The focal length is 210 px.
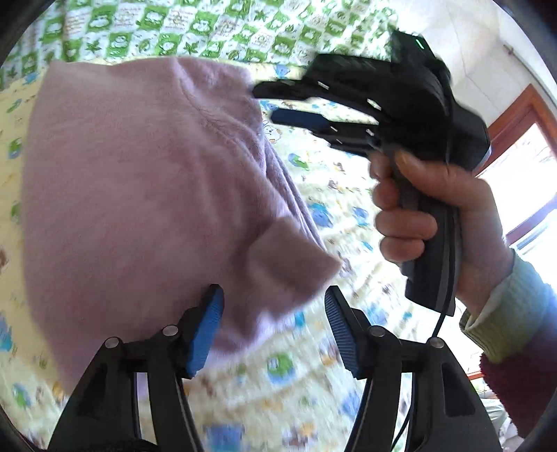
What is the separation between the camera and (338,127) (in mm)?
181

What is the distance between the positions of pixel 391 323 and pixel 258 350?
18.1cm

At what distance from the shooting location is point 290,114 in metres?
0.19

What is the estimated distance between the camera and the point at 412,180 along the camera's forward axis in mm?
107

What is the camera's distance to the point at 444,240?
102 millimetres

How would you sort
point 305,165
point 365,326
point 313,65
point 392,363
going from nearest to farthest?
point 392,363
point 365,326
point 313,65
point 305,165

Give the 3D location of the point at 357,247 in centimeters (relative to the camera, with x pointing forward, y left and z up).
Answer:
(26.5, -10.8, -1.6)

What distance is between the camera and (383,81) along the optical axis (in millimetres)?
91

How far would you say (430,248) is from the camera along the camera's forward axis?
0.358 ft

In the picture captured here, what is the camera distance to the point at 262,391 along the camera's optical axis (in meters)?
0.13

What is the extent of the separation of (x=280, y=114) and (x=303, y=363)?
0.748ft

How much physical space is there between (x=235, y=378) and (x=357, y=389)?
0.12 meters

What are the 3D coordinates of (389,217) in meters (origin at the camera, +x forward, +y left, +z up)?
(0.120, -0.072, 0.010)

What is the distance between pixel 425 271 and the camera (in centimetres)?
11.1

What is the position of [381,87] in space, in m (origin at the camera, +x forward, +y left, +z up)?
(0.094, -0.064, 0.088)

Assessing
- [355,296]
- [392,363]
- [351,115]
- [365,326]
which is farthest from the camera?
[351,115]

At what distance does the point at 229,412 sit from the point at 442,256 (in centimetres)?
17.8

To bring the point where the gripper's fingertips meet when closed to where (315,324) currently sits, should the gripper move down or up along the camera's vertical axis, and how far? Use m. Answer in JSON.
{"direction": "down", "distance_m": 0.045}

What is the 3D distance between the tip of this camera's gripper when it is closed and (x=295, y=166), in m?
0.19

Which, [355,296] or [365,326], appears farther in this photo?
[355,296]

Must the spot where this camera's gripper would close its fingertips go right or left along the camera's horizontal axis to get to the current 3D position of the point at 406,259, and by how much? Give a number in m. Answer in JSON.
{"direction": "right", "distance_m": 0.085}

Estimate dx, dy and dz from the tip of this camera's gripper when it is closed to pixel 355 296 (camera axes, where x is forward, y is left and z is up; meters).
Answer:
(0.095, -0.093, -0.035)

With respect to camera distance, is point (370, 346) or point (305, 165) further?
point (305, 165)

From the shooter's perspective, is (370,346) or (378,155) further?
(378,155)

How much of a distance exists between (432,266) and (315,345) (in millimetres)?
113

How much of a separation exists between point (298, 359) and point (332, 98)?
0.662 feet

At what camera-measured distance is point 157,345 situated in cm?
6.6
